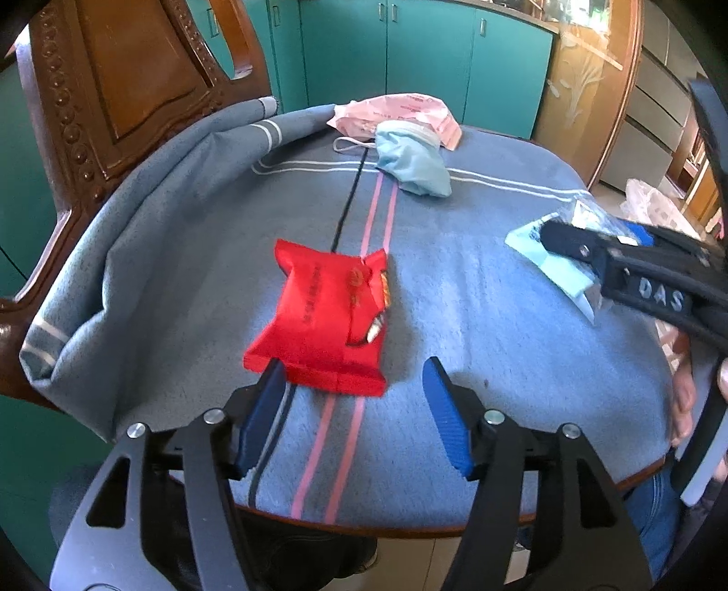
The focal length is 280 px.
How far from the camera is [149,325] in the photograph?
0.148 m

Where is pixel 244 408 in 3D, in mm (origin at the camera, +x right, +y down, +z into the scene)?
(-34, 36, 78)

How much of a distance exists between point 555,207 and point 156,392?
0.347m

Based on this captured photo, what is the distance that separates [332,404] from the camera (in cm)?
12.6

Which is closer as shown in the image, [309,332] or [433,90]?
[309,332]

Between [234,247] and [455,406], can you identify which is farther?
[234,247]

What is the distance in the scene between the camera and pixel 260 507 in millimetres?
91

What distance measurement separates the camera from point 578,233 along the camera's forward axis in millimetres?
107

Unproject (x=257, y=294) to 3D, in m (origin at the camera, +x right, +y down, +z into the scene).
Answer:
(-0.058, 0.001, 0.166)

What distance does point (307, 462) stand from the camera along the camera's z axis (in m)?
0.106

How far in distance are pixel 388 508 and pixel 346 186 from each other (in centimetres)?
22.9

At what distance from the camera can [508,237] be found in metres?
0.150

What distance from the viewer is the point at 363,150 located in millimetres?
266

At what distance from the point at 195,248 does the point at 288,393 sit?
13.6 centimetres

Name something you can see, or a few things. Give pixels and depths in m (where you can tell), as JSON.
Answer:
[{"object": "pink bag", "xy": [400, 112], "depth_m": 0.252}, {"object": "carved wooden chair", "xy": [113, 90]}, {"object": "light blue face mask", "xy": [411, 158], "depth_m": 0.196}, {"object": "red wrapper", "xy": [326, 321], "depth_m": 0.123}, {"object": "blue-grey tablecloth", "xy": [501, 355], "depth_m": 0.135}]

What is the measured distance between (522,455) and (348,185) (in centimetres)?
22.7

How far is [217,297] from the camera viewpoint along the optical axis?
0.165 meters
